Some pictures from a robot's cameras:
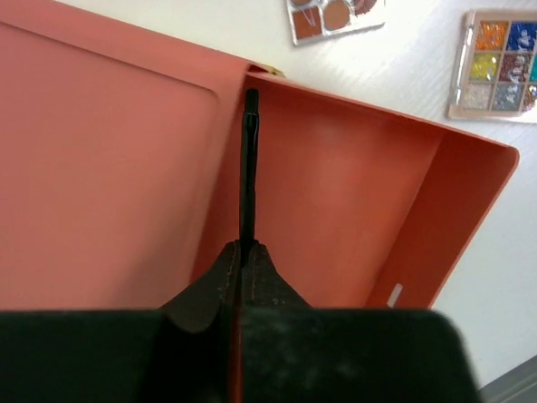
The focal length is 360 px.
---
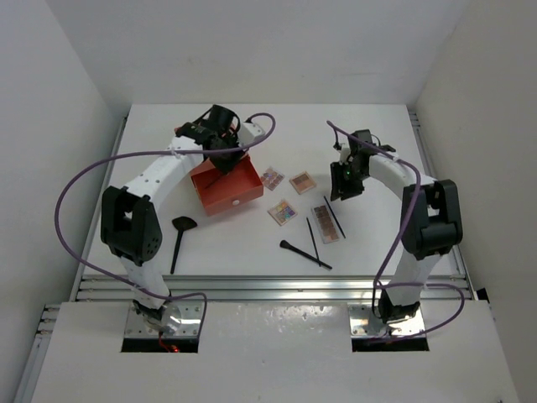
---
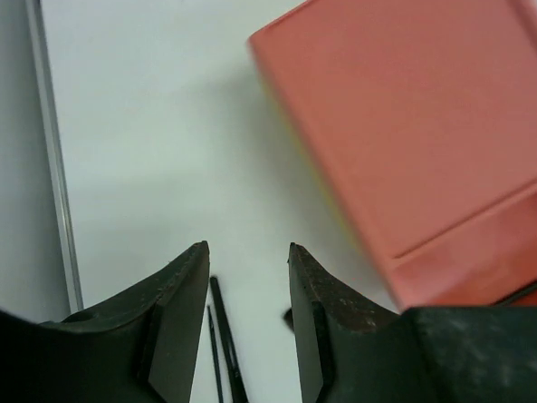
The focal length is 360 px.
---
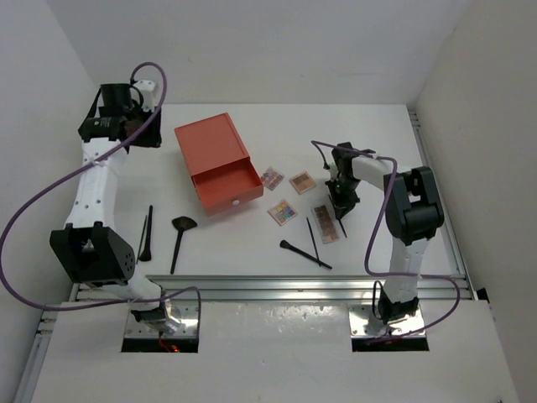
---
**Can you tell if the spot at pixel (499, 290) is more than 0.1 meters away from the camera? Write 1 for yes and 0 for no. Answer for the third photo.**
1

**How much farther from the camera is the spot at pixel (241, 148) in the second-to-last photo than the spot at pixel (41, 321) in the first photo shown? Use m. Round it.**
0.37 meters

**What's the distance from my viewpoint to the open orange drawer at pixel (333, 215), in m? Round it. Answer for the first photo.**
0.22 meters

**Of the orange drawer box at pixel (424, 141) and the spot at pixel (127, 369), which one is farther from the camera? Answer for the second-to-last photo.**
the orange drawer box at pixel (424, 141)

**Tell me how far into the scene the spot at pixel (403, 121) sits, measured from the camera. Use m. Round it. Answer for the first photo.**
0.19 meters

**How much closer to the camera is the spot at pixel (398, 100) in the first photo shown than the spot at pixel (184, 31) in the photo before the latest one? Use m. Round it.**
0.14 meters

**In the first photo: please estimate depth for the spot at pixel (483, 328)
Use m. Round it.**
0.31 meters

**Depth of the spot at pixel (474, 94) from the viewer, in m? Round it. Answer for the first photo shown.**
0.25 meters

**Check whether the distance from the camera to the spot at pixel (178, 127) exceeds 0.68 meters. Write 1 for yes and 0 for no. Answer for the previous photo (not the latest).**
0

